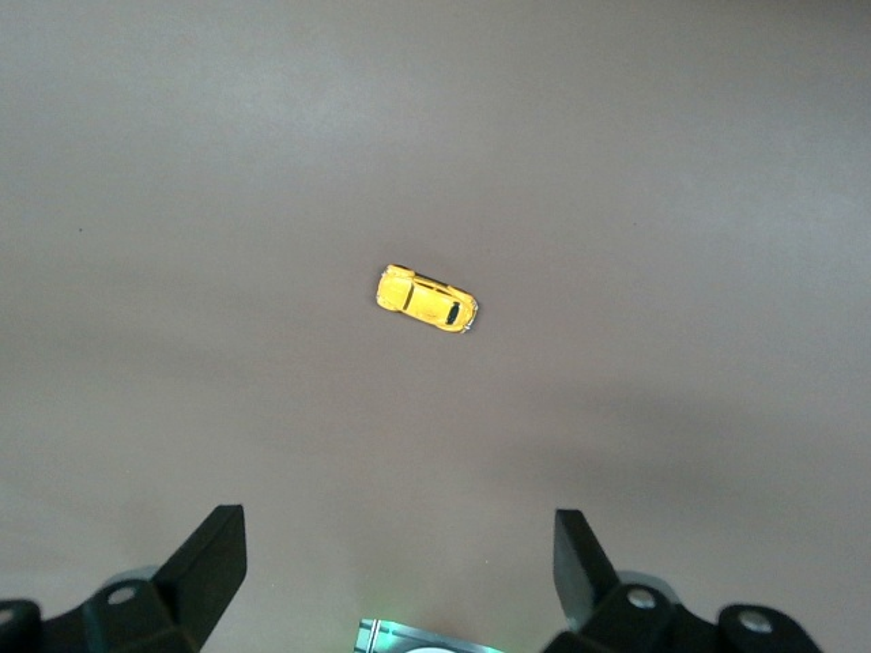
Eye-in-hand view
Reaching the yellow beetle car means the fingers travel 9 mm to the right, 41 mm up and 398 mm forward.
